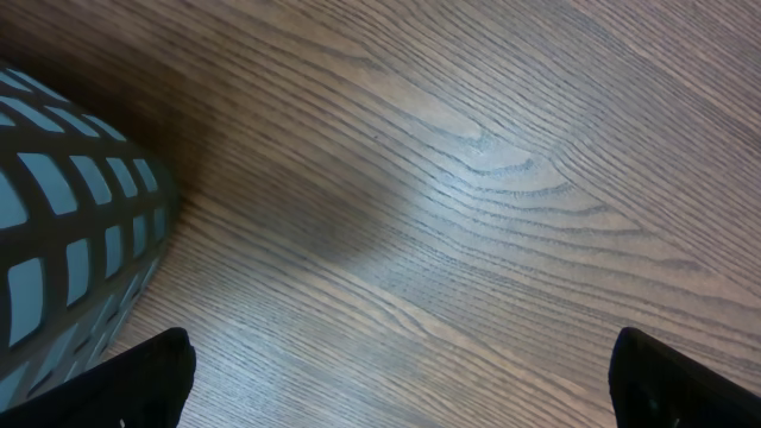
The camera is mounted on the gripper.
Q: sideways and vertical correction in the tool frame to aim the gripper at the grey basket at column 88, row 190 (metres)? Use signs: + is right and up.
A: [-0.100, 0.022]
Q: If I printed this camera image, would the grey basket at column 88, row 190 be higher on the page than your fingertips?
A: yes
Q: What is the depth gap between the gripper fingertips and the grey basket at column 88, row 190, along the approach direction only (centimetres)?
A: 5.0
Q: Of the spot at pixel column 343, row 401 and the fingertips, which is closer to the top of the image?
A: the fingertips
